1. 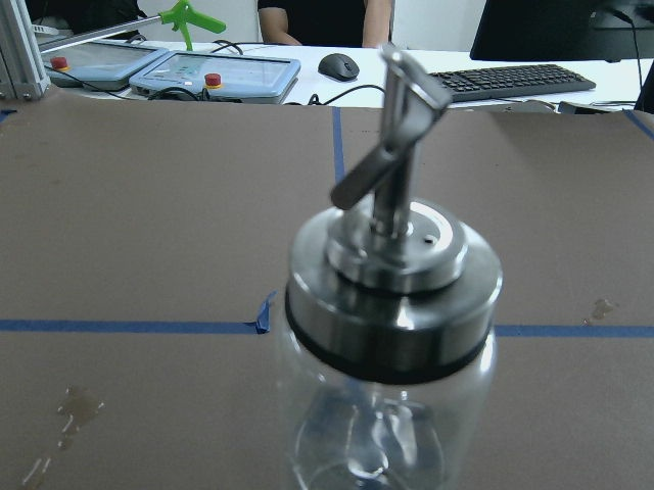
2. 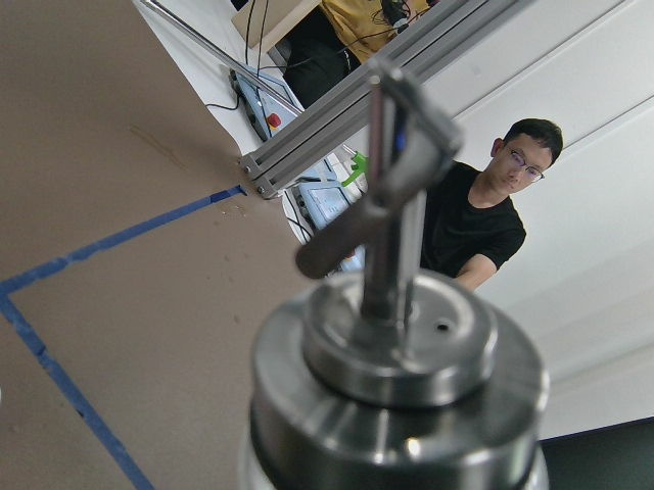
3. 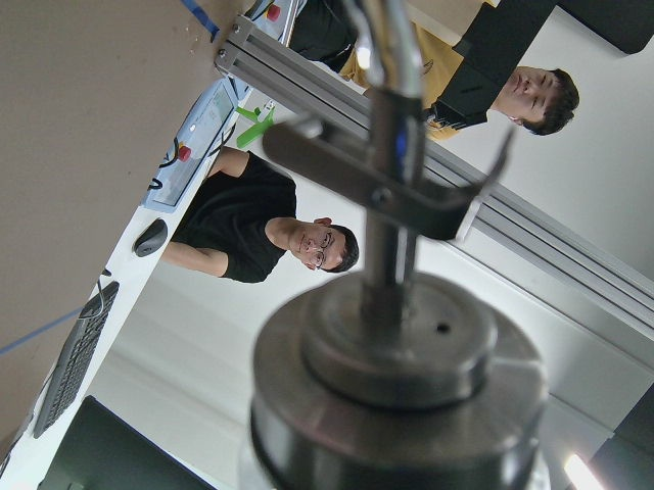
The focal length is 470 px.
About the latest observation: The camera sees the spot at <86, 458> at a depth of 83.0 cm.
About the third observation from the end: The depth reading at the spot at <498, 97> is 97.7 cm.
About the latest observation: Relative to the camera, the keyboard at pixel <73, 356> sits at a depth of 102.0 cm.
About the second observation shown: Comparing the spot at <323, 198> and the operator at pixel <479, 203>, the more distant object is the operator at pixel <479, 203>.
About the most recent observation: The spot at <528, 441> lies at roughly 13.7 cm from the camera.
